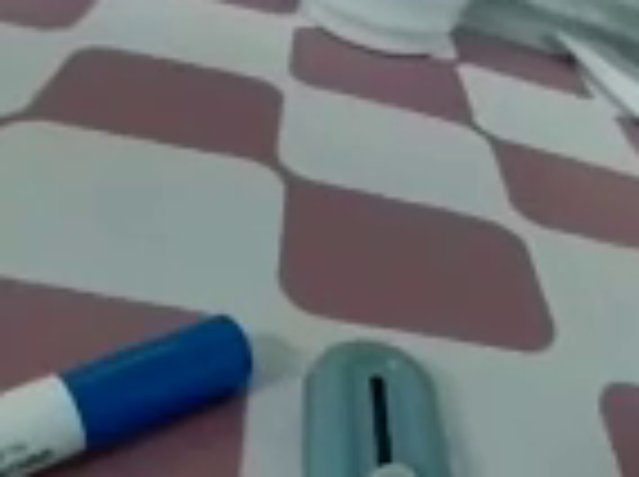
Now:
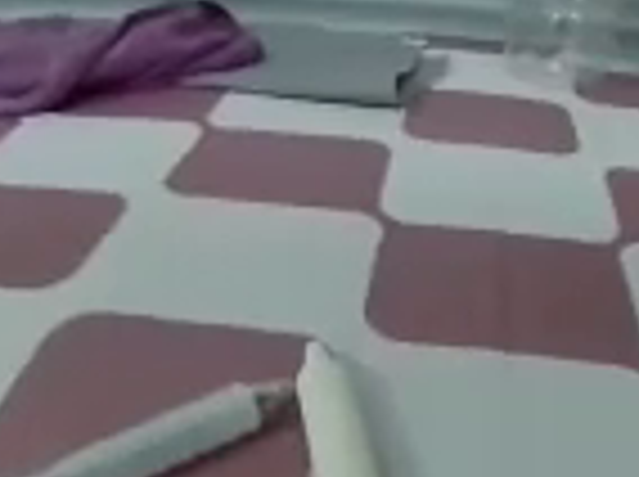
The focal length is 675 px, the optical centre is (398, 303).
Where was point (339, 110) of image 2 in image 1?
out of view
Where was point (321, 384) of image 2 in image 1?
out of view
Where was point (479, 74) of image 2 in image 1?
out of view
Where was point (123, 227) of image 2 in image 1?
out of view
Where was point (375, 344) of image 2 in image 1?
out of view
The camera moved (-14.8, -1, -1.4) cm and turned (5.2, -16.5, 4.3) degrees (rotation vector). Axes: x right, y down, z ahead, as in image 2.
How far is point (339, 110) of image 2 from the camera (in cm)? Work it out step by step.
Same point in image 1: out of view, so can't triangulate
Estimated depth ≈ 32.6 cm
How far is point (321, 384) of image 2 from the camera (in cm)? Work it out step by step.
Same point in image 1: out of view, so can't triangulate
Estimated depth ≈ 16.1 cm
